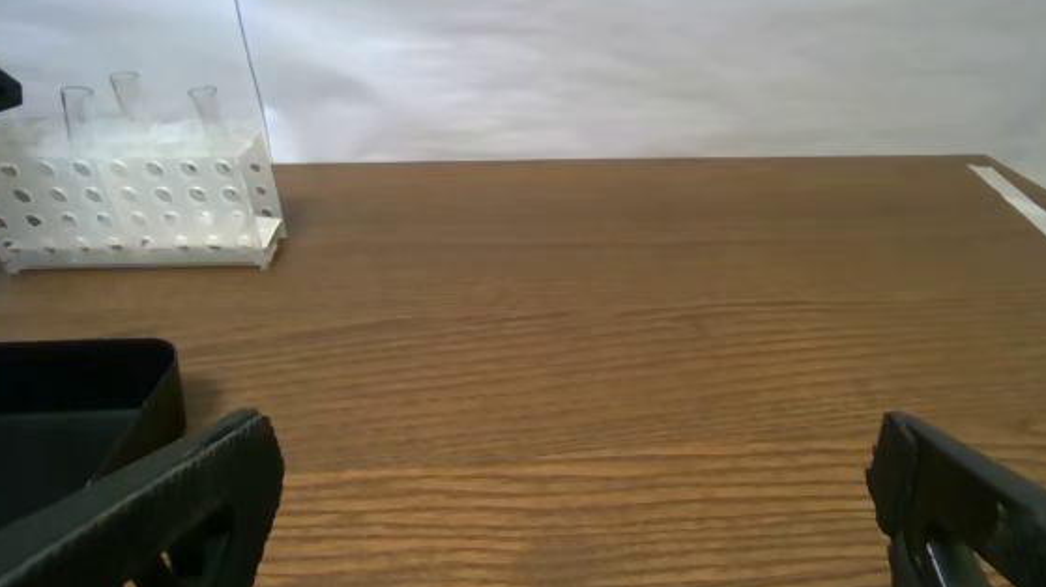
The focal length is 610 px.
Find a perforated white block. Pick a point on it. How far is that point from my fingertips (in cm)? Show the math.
Where the fingertips would meet: pixel (579, 441), depth: about 9.8 cm
Perforated white block: pixel (150, 197), depth: about 40.2 cm
Ahead = object depth - fingertip depth = 40.2 - 9.8 = 30.4 cm
Right of the fingertips: about -28.4 cm
Down from the fingertips: about -7.1 cm
Straight-line distance = sqrt(ahead^2 + right^2 + down^2) = sqrt(30.4^2 + (-28.4)^2 + (-7.1)^2) = 42.2 cm
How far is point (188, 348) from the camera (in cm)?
36.7
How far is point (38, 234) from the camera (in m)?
0.406
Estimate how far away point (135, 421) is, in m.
0.263
